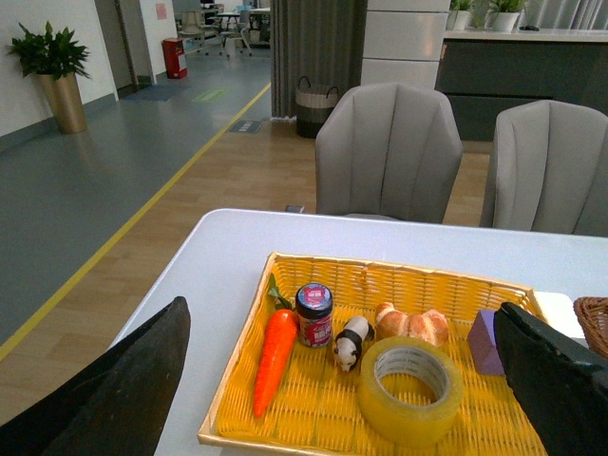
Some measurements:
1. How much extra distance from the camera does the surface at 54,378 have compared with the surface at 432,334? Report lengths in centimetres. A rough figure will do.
82 cm
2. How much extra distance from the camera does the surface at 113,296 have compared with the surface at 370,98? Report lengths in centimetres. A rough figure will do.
63 cm
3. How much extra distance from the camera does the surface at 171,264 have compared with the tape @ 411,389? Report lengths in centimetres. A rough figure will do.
23 cm
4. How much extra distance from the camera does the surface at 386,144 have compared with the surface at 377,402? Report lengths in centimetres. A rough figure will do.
66 cm
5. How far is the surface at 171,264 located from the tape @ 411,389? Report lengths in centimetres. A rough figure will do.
46 cm
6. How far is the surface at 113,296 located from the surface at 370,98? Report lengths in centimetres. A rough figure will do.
135 cm
